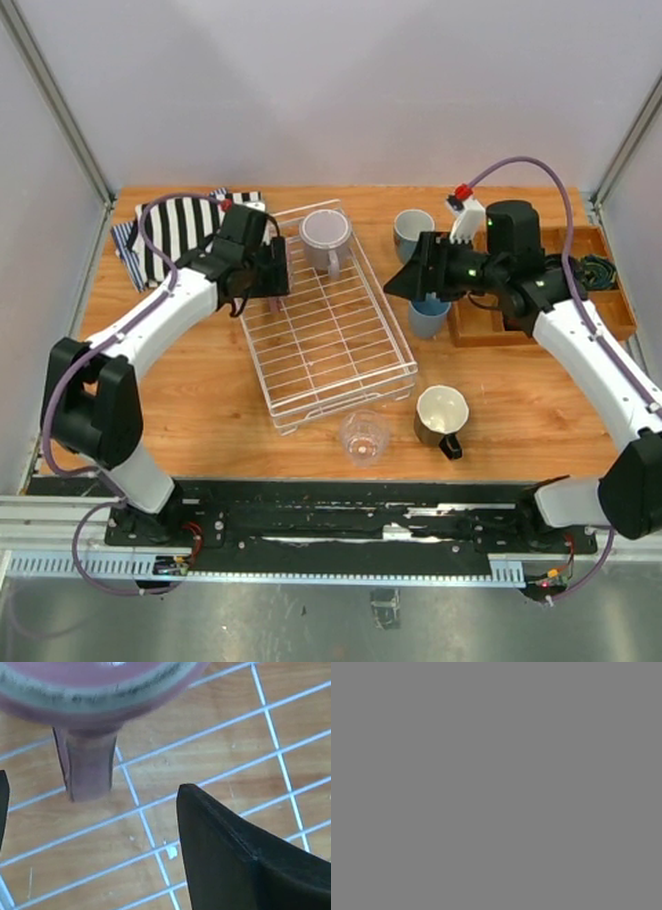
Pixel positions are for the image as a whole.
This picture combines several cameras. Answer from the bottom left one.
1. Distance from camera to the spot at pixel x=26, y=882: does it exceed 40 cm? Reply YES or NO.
NO
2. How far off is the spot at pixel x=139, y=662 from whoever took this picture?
Approx. 10.3 cm
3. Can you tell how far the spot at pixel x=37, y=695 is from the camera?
Approx. 9.8 cm
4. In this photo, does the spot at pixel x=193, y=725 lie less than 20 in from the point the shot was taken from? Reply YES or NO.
YES
